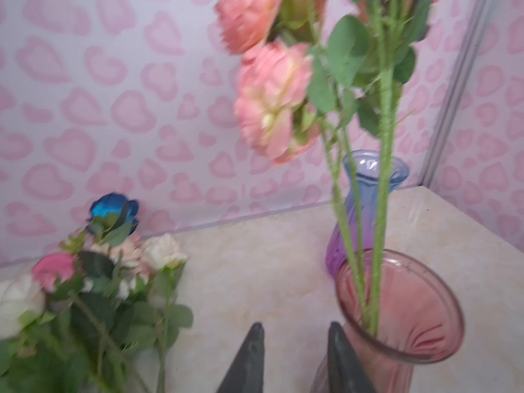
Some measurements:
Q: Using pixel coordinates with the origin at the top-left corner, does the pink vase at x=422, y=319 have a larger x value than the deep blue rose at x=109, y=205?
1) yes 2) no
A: 1)
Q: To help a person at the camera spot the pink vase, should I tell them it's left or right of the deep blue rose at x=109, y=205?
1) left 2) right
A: 2)
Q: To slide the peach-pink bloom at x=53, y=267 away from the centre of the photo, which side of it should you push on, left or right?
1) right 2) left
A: 1)
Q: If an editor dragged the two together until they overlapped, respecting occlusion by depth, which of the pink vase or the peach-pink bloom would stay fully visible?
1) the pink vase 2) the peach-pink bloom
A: 1)
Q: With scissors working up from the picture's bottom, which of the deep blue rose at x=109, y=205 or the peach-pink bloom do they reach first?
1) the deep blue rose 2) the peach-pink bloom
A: 2)
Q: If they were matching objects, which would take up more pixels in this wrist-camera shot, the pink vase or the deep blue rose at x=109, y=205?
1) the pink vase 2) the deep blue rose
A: 1)
